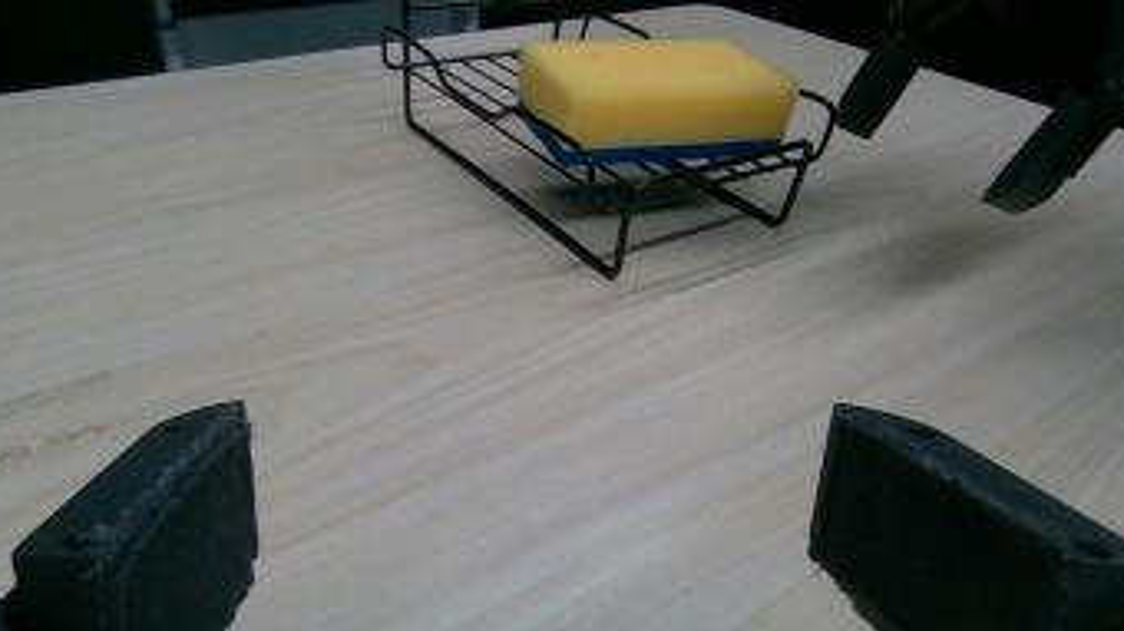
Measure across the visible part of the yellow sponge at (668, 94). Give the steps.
Physical size ≈ 12.2 cm
Edge pixels: (520, 94), (795, 94)
Size in the image = 795 − 520 = 275 px
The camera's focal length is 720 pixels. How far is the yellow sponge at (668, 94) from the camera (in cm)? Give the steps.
Depth = focal length × physical size ÷ size in the image = 720 × 12.2 ÷ 275 = 31.9 cm
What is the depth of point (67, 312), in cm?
28.0
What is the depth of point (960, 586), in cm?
7.5
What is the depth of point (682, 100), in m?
0.307
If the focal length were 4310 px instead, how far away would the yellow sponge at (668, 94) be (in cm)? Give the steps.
Depth = focal length × physical size ÷ size in the image = 4310 × 12.2 ÷ 275 = 191.2 cm
